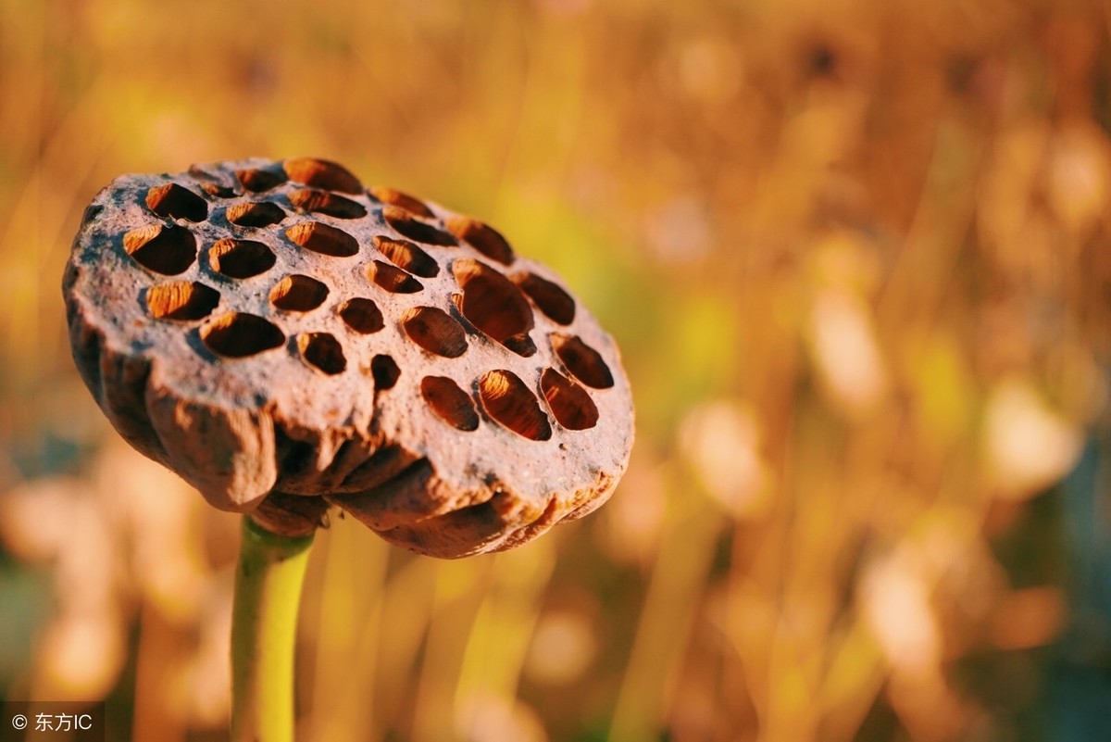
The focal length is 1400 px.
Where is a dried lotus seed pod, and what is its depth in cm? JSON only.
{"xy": [343, 358], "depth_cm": 21.9}
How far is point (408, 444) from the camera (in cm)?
21.6
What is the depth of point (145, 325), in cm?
21.1
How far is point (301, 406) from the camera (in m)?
0.210
